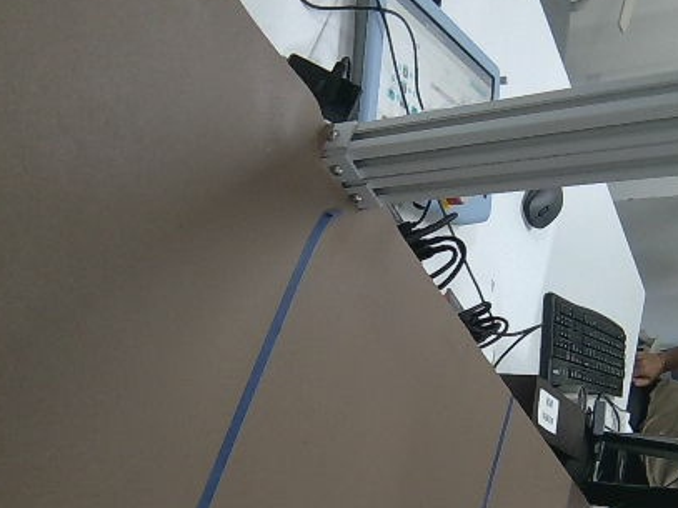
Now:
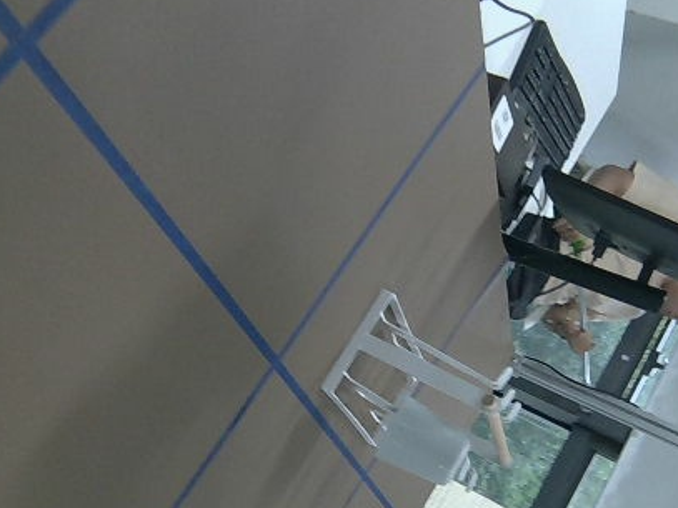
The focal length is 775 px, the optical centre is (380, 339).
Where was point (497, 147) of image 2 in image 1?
[552, 432]
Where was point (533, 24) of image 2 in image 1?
[544, 301]
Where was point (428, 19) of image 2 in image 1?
[449, 406]
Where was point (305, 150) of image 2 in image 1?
out of view
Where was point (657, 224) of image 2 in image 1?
out of view
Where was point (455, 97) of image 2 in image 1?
[497, 439]
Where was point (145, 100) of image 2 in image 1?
out of view
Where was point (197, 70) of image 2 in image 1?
out of view
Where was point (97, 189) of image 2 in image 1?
out of view
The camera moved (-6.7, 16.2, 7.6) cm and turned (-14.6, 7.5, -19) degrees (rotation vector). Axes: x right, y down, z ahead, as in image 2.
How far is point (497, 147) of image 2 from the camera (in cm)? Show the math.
Match in image 1: (552, 432)
Lens distortion: small
Without the rotation = (552, 432) rotated by (14.6, -7.5, 19) degrees = (442, 270)
Parallax in y = 270 - 147 = 123 px
Pixels from centre = 270 - 339 = -69 px
Depth = (focal length * move down - pixels from centre * move ahead) / parallax = (775 * 16.2 - (-69) * 7.6) / 123 = (12555 - (-524.4)) / 123 = 13079.4 / 123 = 106.3 cm
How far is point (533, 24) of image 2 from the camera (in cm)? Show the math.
Match in image 1: (544, 301)
Lens distortion: small
Without the rotation = (544, 301) rotated by (14.6, -7.5, 19) degrees = (482, 143)
Parallax in y = 143 - 24 = 119 px
Pixels from centre = 143 - 339 = -196 px
Depth = (focal length * move down - pixels from centre * move ahead) / parallax = (775 * 16.2 - (-196) * 7.6) / 119 = (12555 - (-1489.6)) / 119 = 14044.6 / 119 = 118.0 cm
